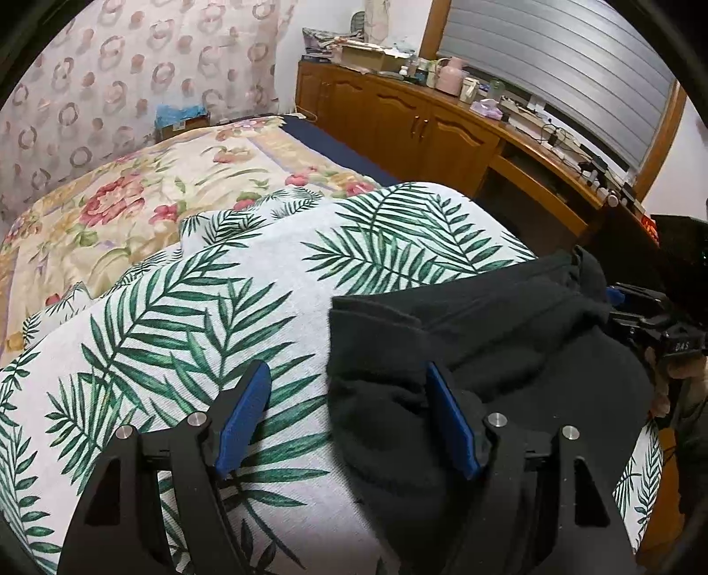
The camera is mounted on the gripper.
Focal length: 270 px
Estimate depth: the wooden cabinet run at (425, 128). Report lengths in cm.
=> 102.2 cm
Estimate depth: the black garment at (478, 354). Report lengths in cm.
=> 11.8 cm
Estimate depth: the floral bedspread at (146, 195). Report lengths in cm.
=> 56.4 cm
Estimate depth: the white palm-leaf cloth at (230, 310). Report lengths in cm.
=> 13.3 cm
